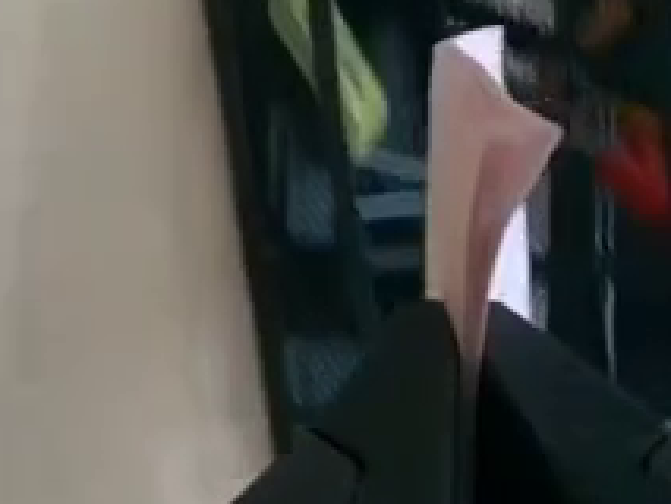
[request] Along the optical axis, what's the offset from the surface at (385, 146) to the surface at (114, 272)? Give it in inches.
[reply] -1.6
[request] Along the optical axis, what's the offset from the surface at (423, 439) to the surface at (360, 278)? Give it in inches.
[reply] 7.4
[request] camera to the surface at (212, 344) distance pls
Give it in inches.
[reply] 10.3
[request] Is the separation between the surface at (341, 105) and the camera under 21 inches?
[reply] yes
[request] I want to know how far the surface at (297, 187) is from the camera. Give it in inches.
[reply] 10.3
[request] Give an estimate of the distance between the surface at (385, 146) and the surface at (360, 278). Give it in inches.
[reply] 1.5
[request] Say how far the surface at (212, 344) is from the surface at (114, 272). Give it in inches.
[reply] 1.5
